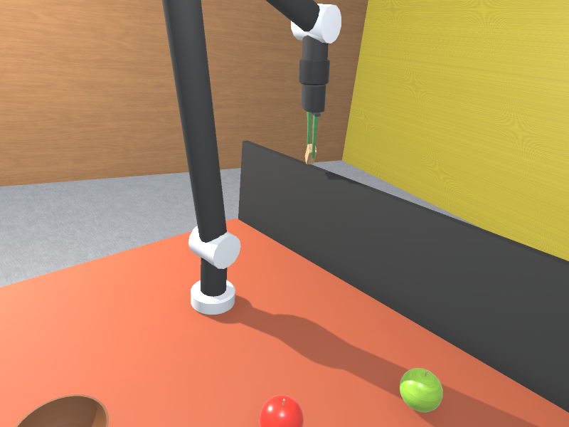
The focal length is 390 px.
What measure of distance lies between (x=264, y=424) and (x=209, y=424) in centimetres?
9.3

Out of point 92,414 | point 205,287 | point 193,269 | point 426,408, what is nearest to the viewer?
point 92,414

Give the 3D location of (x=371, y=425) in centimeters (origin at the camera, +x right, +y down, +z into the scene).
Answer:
(13.6, 33.2, 61.2)

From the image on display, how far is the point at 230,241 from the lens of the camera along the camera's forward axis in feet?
2.515

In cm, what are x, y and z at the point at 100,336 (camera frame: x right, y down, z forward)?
(-34.1, 22.9, 72.7)

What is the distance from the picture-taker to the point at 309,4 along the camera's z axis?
0.740m

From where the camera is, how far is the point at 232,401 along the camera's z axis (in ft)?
2.063

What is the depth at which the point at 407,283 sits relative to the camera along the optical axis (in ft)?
2.849

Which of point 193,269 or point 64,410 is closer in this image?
point 64,410

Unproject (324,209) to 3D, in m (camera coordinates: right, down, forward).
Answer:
(0.102, -0.010, 0.994)

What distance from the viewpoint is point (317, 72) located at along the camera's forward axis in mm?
827

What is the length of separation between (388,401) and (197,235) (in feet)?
1.499

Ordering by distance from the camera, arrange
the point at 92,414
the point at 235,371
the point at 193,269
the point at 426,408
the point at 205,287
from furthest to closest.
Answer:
the point at 193,269
the point at 205,287
the point at 235,371
the point at 426,408
the point at 92,414

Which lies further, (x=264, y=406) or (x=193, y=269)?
(x=193, y=269)

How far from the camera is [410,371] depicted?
2.144 ft

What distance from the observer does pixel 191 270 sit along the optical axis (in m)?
0.956

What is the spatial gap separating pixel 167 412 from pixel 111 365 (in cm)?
14.4

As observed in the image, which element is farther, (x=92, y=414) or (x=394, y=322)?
(x=394, y=322)

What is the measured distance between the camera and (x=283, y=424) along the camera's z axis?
0.543 meters

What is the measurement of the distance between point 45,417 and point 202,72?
0.546 meters

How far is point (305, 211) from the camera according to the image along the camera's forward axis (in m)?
1.044

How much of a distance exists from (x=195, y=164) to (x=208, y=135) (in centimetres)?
5.6

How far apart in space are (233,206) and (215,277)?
6.979ft
